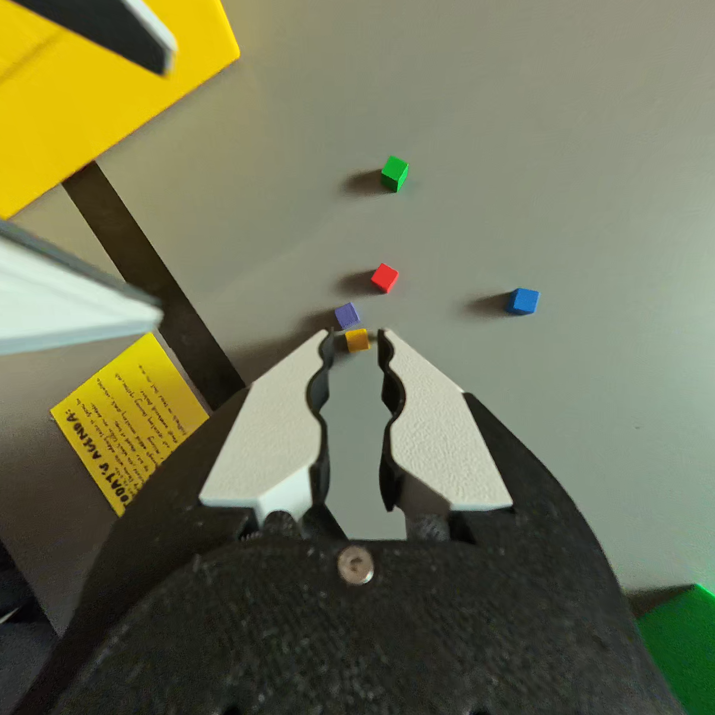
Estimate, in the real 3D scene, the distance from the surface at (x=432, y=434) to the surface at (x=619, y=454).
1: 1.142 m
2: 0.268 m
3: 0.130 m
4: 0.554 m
3: 0.130 m
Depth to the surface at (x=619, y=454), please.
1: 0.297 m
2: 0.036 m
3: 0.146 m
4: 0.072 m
3: 0.146 m
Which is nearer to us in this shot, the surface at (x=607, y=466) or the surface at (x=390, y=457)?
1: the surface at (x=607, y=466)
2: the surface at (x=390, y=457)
2: the surface at (x=390, y=457)
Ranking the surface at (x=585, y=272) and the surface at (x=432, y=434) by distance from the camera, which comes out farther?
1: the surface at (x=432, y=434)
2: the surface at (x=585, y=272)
2: the surface at (x=585, y=272)
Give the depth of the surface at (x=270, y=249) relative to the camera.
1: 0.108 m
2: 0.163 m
2: 0.163 m
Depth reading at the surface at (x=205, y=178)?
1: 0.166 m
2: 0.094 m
1: 0.166 m
